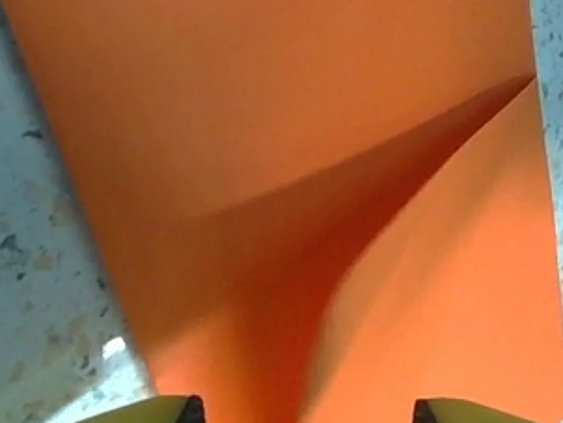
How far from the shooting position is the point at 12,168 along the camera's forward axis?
90mm

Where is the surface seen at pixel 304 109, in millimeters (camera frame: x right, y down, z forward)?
(4, -16, 114)

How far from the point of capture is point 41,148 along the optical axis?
9.2cm

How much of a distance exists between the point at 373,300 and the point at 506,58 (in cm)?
5.4

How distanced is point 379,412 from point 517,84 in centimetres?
7.0

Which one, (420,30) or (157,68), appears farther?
(420,30)

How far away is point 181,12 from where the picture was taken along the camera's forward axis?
98 millimetres

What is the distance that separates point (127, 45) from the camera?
94 mm

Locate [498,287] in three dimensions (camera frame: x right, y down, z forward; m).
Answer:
(0.047, 0.016, 0.156)

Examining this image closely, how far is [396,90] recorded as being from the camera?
12.5 centimetres

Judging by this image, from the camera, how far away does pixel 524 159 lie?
0.151 m

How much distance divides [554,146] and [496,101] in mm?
26

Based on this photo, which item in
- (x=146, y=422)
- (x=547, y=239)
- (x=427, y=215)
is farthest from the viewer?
(x=547, y=239)

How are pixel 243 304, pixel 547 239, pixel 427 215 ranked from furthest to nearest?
pixel 547 239, pixel 427 215, pixel 243 304

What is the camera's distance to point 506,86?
14.2cm

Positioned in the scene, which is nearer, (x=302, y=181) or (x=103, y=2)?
(x=103, y=2)

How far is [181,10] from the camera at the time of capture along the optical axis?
97 millimetres

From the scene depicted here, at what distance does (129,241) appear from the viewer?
0.101 meters

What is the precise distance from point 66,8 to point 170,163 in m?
0.025

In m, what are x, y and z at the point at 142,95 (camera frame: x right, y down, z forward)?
(-0.019, -0.016, 0.097)

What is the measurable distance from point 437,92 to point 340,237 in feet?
0.107

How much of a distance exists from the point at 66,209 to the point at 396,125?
59 mm

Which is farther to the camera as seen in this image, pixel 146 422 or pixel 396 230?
pixel 396 230
